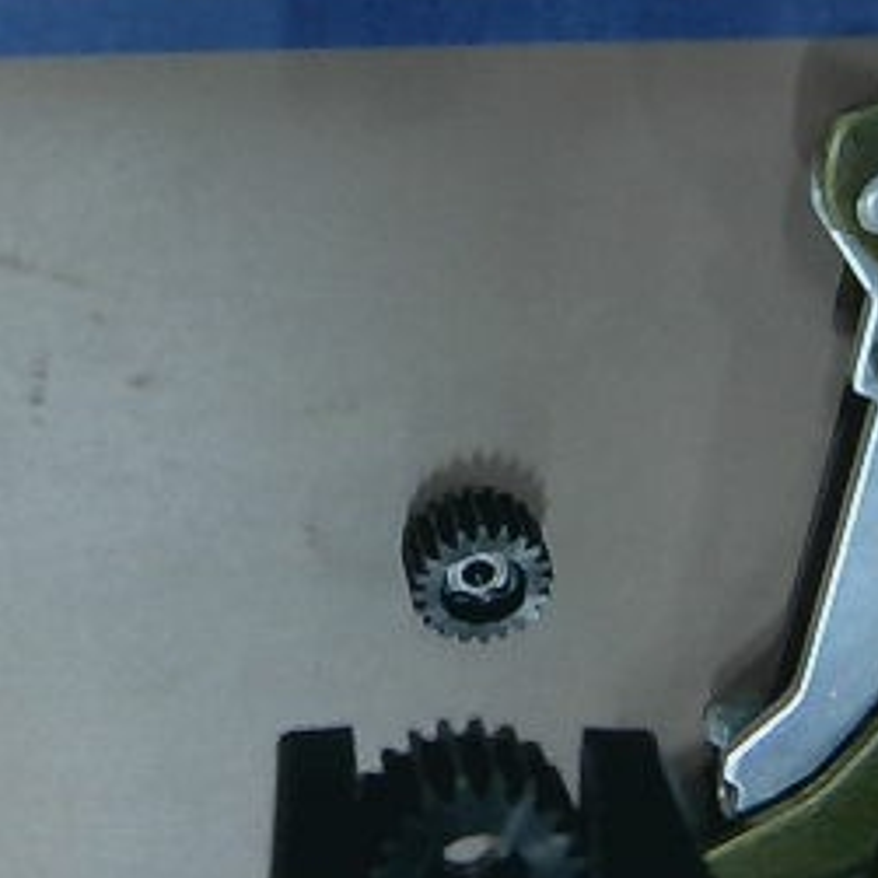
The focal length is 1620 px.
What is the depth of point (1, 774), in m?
0.26
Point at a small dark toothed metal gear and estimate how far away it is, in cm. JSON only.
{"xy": [477, 869], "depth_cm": 13.4}
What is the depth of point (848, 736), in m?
0.26
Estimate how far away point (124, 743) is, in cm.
26.0
